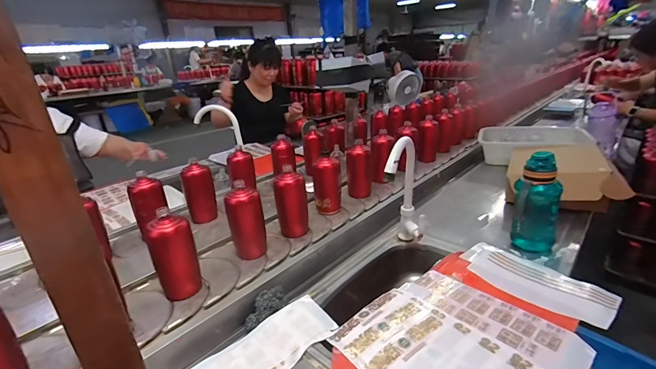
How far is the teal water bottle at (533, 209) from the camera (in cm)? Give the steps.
Endpoints: (544, 150), (527, 252)
Actual size ≈ 24.6 cm
Size in the image = √((544 − 527)² + (252 − 150)²) = 103 px
Focal length ≈ 330 px
Distance = focal length × actual size / size in the image = 330 × 24.6 / 103 = 78.8 cm
